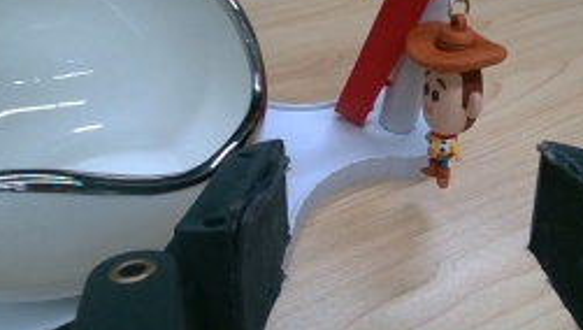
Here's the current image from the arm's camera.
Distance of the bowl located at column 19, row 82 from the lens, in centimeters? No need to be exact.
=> 21
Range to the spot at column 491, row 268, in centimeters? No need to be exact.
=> 21
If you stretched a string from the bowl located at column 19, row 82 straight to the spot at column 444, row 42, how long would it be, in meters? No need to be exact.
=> 0.17
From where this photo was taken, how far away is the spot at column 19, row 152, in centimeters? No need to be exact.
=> 21
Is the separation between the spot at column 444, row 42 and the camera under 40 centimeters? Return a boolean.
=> True
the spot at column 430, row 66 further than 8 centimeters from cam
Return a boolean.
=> True
